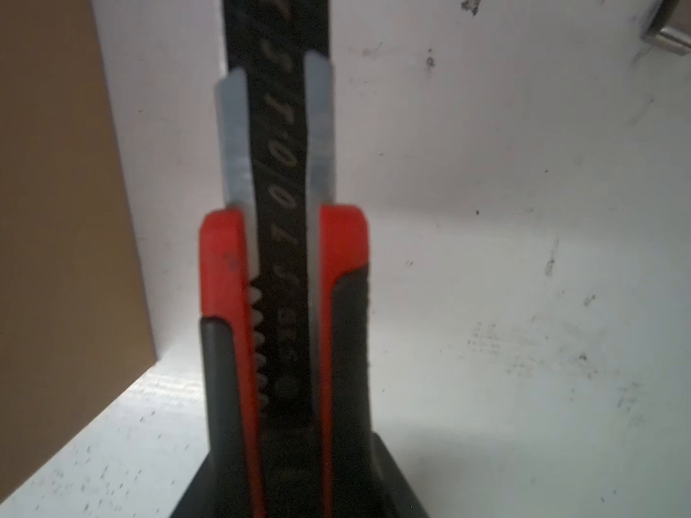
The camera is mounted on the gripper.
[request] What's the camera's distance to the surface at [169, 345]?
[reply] approximately 0.196 m
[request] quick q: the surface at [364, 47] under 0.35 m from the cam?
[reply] yes
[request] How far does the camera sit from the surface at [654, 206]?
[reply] approximately 0.214 m
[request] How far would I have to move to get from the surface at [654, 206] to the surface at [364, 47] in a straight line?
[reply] approximately 0.188 m
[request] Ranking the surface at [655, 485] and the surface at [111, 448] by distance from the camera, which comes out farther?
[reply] the surface at [655, 485]
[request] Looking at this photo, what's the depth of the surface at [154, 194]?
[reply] approximately 0.184 m
